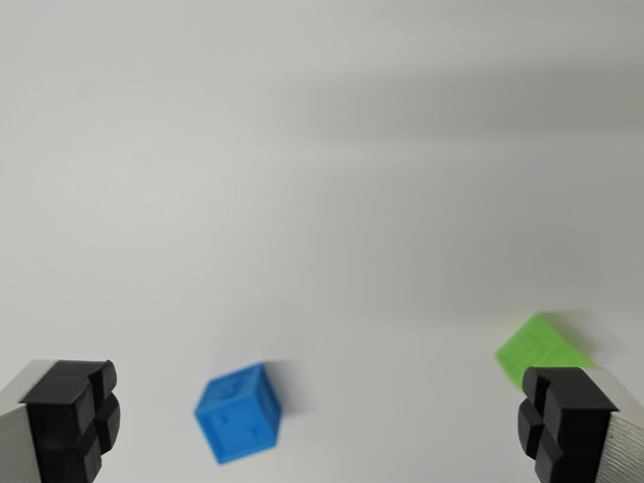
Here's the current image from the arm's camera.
Q: What's the z-distance of the point at 146,68 from the camera in millimetres? Digits only.
A: 406
Q: What's the z-distance of the point at 570,217 from the camera in millimetres? Digits only.
A: 428
Q: What's the z-distance of the point at 378,156 from the camera in millimetres? Digits only.
A: 419
Q: What's the z-distance of the point at 294,240 from the camera in millimetres? Digits only.
A: 437
Q: What's the z-distance of the point at 5,215 from the camera in millimetres? Digits only.
A: 436
Q: What's the z-distance of the point at 42,287 from the camera in millimetres? Digits only.
A: 450
